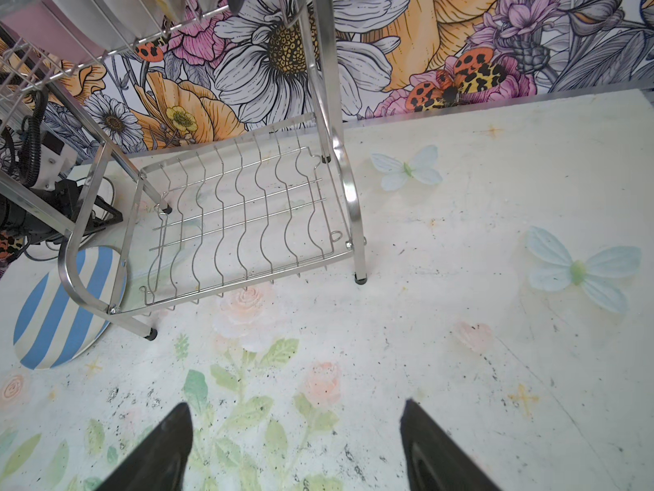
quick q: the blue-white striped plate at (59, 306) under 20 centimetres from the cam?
no
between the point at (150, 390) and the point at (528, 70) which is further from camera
the point at (528, 70)
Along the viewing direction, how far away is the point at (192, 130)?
approximately 58.4 centimetres
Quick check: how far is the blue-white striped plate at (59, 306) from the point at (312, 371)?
approximately 43.1 centimetres
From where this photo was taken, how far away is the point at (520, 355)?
approximately 31.0 centimetres
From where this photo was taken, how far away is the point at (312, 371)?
approximately 31.8 centimetres
